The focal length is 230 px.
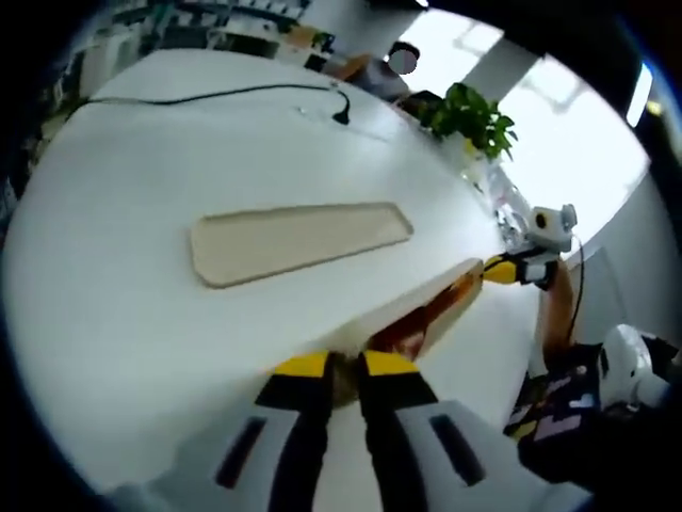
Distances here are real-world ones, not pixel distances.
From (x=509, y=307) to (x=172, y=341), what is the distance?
19.26 inches

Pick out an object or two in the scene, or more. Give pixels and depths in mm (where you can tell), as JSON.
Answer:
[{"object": "green plant", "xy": [474, 117], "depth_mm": 675}, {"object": "white case cover", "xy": [298, 243], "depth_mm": 176}, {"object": "brown utensils", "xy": [432, 315]}]

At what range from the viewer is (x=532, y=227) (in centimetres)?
25.6

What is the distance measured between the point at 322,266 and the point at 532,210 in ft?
1.087

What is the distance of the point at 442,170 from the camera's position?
624 mm

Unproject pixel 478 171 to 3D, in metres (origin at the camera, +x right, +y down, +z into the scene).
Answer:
(0.559, -0.348, 0.779)

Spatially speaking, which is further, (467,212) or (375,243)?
(467,212)

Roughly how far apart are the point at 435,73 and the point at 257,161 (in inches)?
135.30

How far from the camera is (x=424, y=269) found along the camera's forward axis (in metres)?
0.248

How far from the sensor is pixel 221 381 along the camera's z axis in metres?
0.093

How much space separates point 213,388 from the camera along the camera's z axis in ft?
0.289

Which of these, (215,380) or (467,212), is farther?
(467,212)

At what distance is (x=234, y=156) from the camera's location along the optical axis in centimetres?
19.5

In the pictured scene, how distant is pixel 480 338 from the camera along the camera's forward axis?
232 mm

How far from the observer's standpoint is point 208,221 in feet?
0.465

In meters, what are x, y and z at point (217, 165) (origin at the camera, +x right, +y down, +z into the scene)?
(-0.124, -0.084, 0.176)

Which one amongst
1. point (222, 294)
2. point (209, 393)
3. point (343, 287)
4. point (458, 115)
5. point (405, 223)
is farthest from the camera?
point (458, 115)

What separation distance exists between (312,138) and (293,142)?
0.046m
